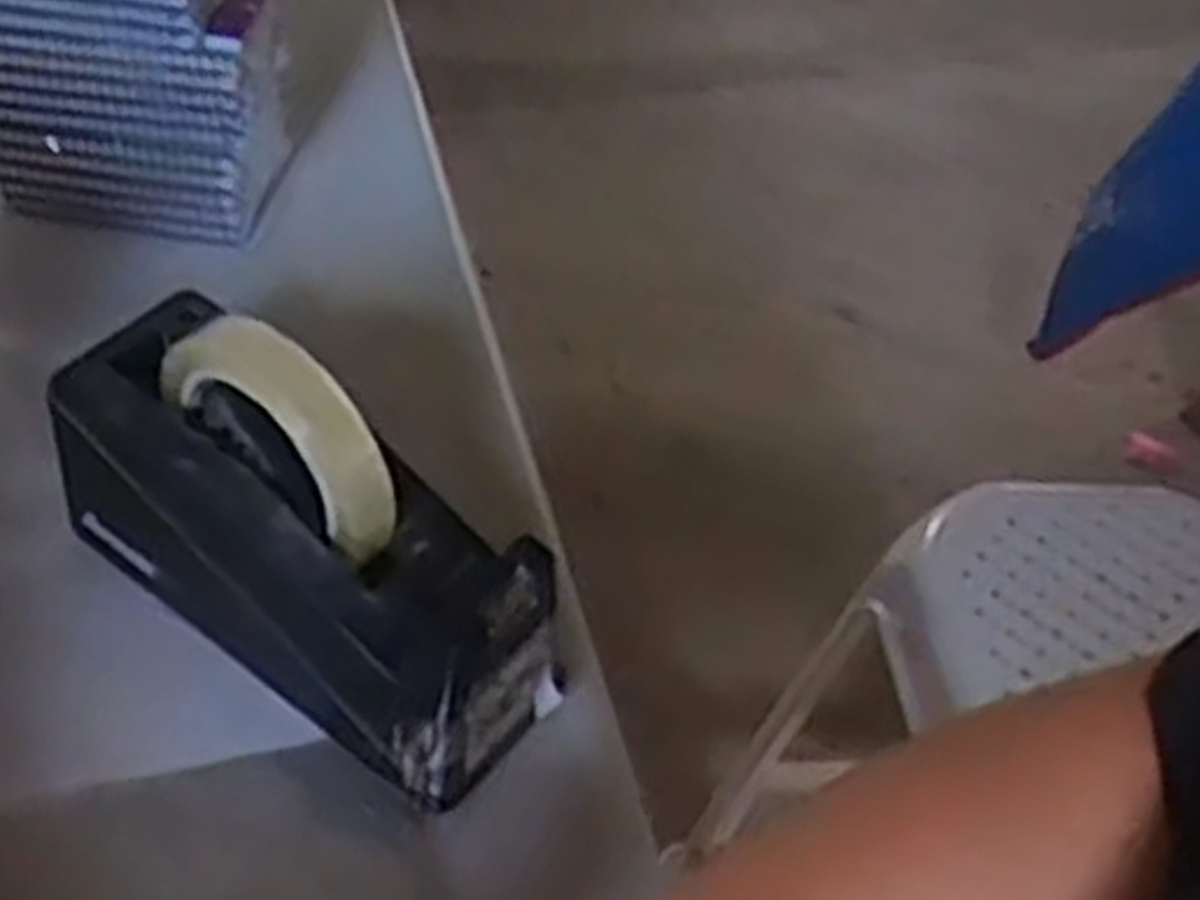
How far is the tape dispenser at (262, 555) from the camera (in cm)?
55.9
